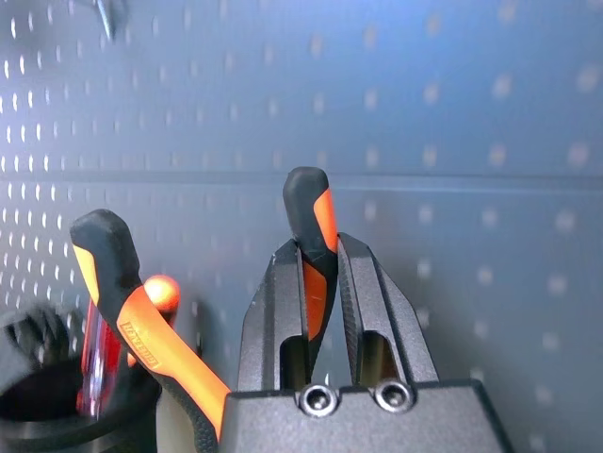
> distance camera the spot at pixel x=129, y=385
240 mm.
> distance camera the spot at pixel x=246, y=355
81 mm.
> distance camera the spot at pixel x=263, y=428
59 mm.
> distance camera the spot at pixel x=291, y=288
99 mm.
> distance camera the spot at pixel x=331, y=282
123 mm.
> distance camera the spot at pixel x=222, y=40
223 mm.
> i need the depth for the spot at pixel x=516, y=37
153 mm.
